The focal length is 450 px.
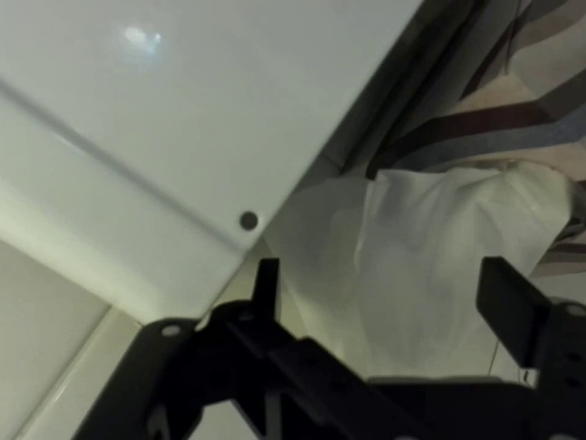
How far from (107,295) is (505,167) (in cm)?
15.5

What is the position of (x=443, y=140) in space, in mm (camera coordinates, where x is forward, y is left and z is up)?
(186, -63, 33)

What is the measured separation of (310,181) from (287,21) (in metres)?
0.137

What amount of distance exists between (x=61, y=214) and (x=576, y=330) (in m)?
0.126

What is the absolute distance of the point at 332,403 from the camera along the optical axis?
0.263 feet

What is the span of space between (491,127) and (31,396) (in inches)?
8.21

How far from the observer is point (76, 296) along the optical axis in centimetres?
19.2

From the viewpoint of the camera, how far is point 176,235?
0.372 feet

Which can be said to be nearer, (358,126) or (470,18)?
(470,18)

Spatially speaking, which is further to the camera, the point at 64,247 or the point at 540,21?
the point at 540,21

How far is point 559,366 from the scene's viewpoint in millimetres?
90

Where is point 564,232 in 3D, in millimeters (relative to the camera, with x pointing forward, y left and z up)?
(194, -119, -5)

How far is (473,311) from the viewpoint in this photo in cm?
18.0

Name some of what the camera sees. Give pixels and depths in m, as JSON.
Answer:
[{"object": "white paper towel", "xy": [426, 256], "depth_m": 0.184}]

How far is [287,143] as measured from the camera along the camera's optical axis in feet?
0.394

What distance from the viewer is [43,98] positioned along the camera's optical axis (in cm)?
10.4

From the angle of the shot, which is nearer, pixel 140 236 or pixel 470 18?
pixel 140 236

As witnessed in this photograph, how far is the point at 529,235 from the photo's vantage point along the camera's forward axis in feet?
0.604
